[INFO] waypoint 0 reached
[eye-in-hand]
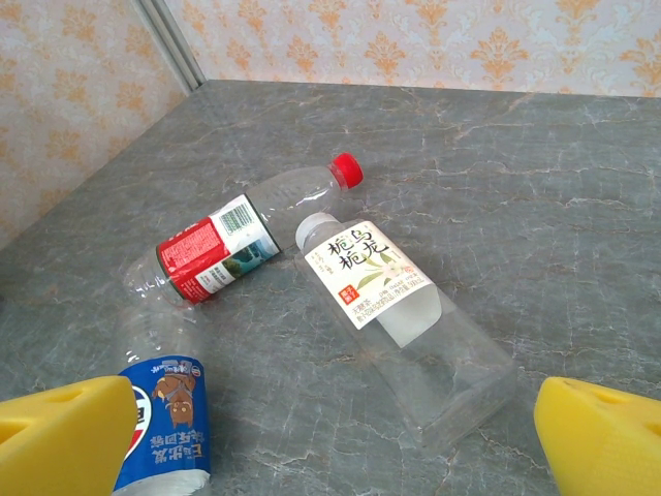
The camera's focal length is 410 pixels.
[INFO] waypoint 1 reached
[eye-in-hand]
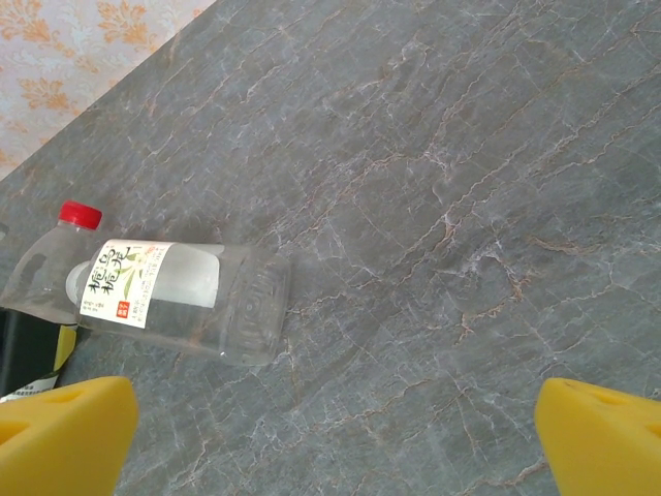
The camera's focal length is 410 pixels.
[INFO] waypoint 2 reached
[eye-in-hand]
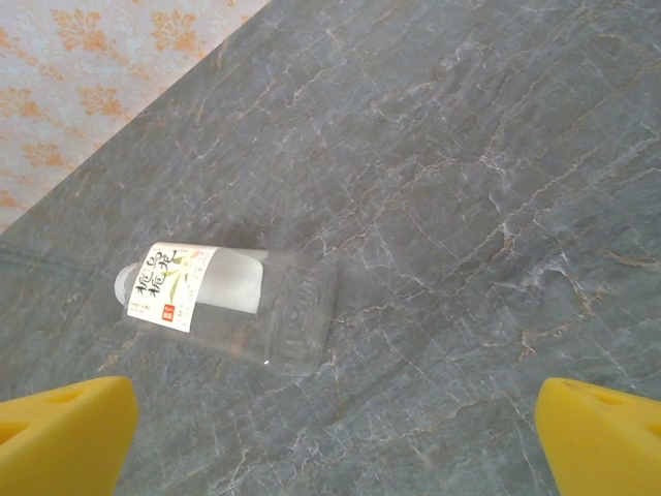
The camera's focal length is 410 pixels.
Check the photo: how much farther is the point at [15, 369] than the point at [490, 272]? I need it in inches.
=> 10.7 inches.
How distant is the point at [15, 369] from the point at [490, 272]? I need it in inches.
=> 21.8 inches.
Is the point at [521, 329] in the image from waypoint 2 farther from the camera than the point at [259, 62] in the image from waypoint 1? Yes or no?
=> No.
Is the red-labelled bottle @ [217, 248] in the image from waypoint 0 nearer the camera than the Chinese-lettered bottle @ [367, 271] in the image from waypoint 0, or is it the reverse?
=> The Chinese-lettered bottle.
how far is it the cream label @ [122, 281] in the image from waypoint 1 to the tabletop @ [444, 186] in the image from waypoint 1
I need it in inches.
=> 8.7 inches.
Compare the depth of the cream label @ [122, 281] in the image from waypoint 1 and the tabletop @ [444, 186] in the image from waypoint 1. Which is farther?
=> The cream label.
